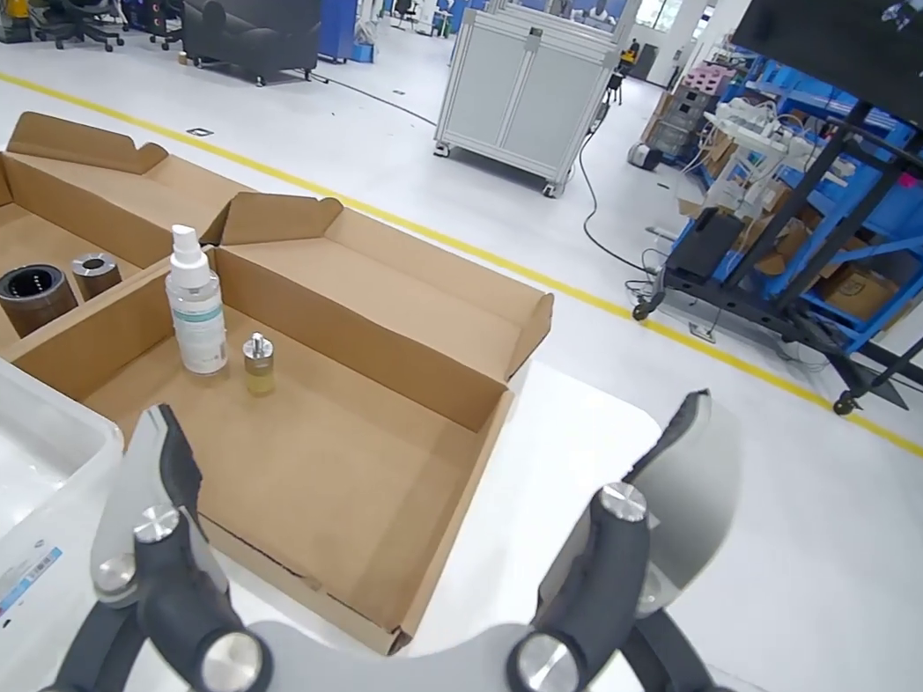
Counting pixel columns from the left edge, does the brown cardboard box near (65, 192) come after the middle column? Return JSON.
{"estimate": "no"}
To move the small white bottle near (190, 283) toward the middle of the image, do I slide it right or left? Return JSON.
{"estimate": "right"}
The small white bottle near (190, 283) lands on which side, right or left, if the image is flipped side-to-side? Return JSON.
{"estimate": "right"}
